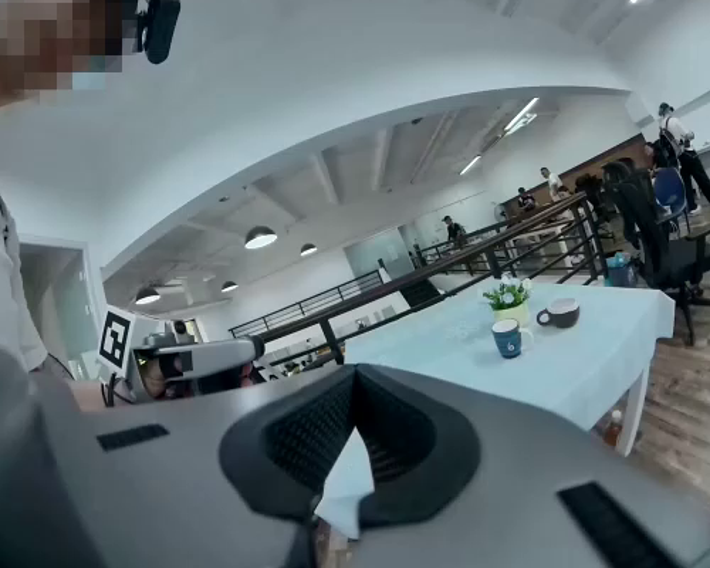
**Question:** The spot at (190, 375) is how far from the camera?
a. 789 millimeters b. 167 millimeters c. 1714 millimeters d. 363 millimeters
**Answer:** b

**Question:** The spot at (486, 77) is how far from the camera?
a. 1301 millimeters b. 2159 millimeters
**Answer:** a

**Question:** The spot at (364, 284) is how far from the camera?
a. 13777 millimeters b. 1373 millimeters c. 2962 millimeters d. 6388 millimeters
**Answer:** d

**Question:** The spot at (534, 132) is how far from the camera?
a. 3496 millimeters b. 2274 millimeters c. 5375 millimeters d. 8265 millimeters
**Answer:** a

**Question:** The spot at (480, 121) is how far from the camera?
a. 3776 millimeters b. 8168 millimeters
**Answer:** a

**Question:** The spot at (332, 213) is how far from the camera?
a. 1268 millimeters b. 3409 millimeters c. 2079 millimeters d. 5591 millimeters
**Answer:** d

